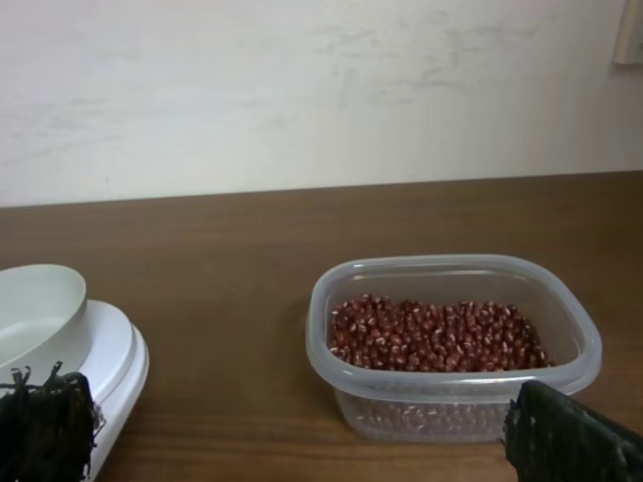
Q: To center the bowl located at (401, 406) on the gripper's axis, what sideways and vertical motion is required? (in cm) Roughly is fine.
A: right: 5 cm, down: 11 cm
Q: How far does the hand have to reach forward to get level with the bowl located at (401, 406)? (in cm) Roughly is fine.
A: about 11 cm
